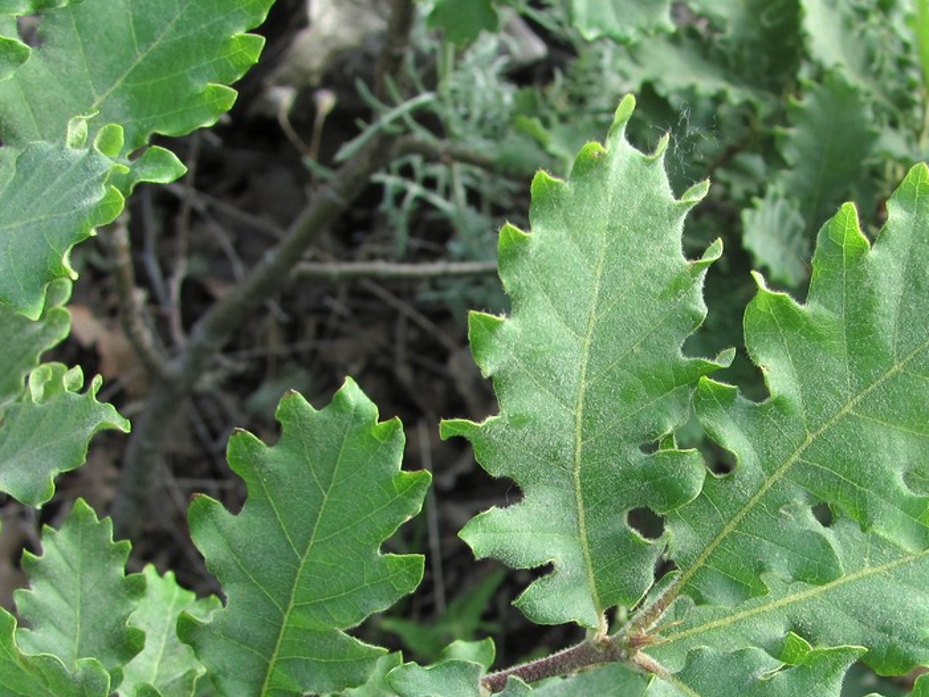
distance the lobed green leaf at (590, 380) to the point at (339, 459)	3.5 cm
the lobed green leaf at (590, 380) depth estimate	27.0 cm
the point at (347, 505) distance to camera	27.4 cm
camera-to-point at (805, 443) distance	26.9 cm
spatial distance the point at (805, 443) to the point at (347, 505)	6.1 cm
